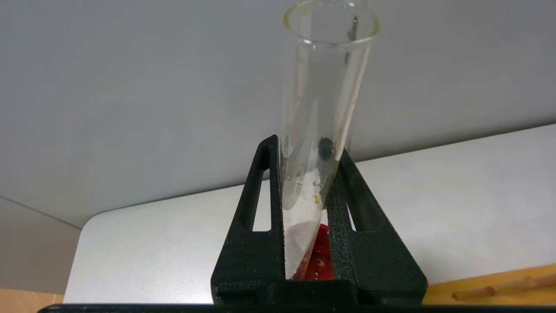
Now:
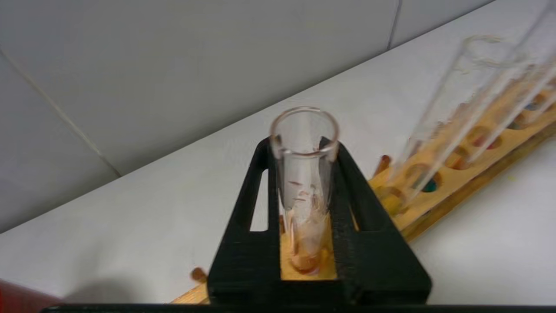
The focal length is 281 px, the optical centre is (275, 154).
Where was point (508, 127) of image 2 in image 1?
out of view
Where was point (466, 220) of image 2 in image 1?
out of view
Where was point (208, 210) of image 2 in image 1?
[434, 219]
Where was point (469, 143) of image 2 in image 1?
out of view
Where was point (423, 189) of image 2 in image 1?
out of view
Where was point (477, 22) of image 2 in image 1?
out of view
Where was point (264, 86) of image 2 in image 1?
[504, 117]
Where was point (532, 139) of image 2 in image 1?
out of view
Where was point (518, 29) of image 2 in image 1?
out of view
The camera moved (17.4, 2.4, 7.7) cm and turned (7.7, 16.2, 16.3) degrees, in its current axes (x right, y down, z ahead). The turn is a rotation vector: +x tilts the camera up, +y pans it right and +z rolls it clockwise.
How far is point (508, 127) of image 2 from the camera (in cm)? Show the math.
Match in image 1: out of view, so can't triangulate
Estimated depth ≈ 20.0 cm
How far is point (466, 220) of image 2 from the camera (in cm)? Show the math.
Match in image 1: out of view, so can't triangulate
Estimated depth ≈ 24.6 cm
